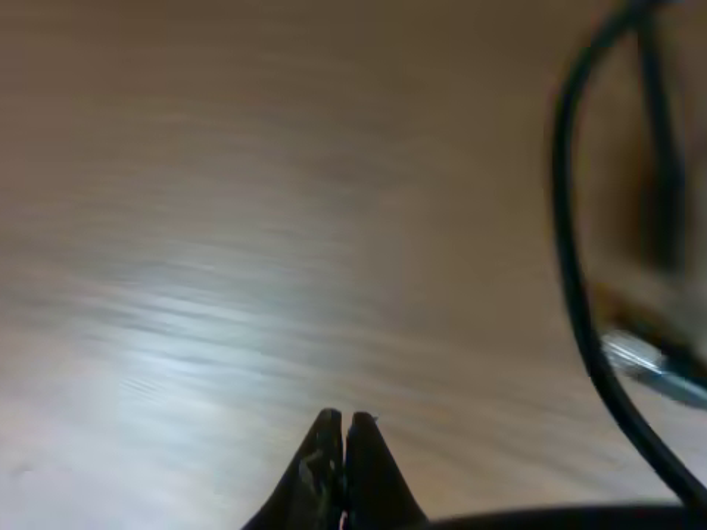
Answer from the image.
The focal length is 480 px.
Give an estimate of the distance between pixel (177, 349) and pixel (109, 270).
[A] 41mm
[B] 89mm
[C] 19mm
[A]
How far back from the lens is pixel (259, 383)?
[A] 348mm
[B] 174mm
[B]
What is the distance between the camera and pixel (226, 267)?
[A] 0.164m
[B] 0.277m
[A]
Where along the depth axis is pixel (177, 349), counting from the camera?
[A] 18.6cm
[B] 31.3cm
[A]
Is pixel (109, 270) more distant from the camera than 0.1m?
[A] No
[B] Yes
[B]
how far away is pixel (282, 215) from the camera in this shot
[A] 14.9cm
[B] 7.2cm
[A]
